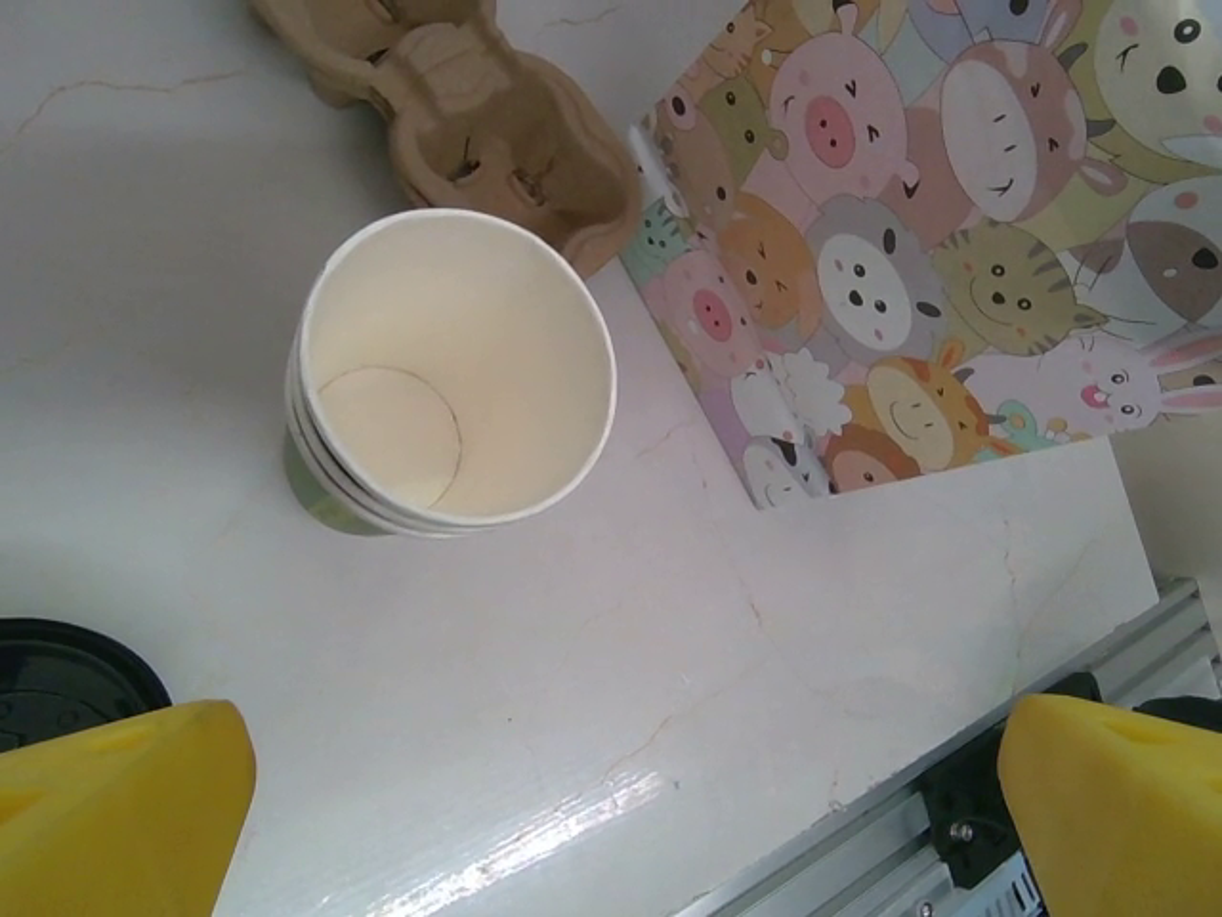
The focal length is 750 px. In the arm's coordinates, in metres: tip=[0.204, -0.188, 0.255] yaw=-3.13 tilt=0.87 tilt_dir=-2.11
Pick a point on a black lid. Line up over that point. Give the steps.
Black lid: at (69, 679)
Going straight down, the gripper lands at: (305, 690)
Offset right in the picture: about -0.075 m
Offset up in the picture: about 0.007 m
Picture right, in the arm's axes = (cos(yaw), sin(yaw)) = (cos(-3.13), sin(-3.13)) = (-1.000, -0.012)
Picture up, in the arm's axes = (-sin(yaw), cos(yaw)) = (0.012, -1.000)
Move = offset right * picture right + offset up * picture up = -0.075 * (-1.000, -0.012) + 0.007 * (0.012, -1.000) = (0.075, -0.006) m
Goal = tip + move = (0.204, -0.188) + (0.075, -0.006) = (0.279, -0.194) m
Length of the move = sqrt(0.075^2 + (-0.006)^2) = 0.075 m
Lined up to begin with (within 0.02 m)? 0.075 >= 0.02, so no
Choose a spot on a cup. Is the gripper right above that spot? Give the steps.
Cup: at (451, 373)
Going straight down, the gripper lands at: (305, 690)
Offset right in the picture: about 0.032 m
Offset up in the picture: about 0.117 m
Picture right, in the arm's axes = (cos(yaw), sin(yaw)) = (cos(-3.13), sin(-3.13)) = (-1.000, -0.012)
Picture up, in the arm's axes = (-sin(yaw), cos(yaw)) = (0.012, -1.000)
Move = offset right * picture right + offset up * picture up = 0.032 * (-1.000, -0.012) + 0.117 * (0.012, -1.000) = (-0.031, -0.117) m
Goal = tip + move = (0.204, -0.188) + (-0.031, -0.117) = (0.173, -0.305) m
Length of the move = sqrt((-0.031)^2 + (-0.117)^2) = 0.121 m
Lined up (within 0.02 m)? 0.121 >= 0.02, so no
